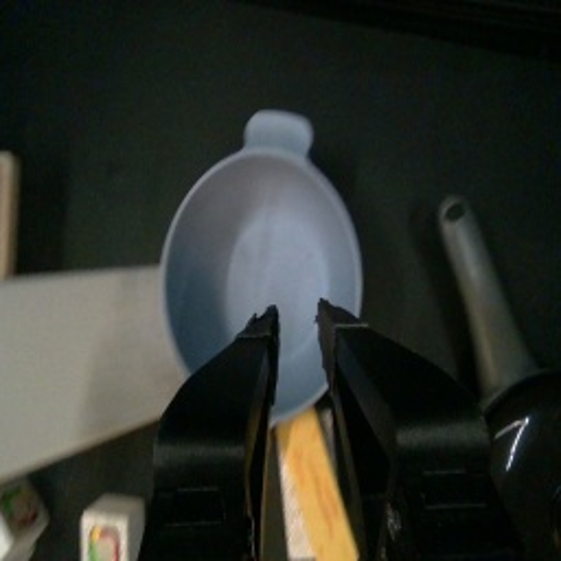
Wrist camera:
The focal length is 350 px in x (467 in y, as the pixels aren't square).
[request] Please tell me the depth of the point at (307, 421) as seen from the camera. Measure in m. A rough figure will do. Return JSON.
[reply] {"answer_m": 0.25}
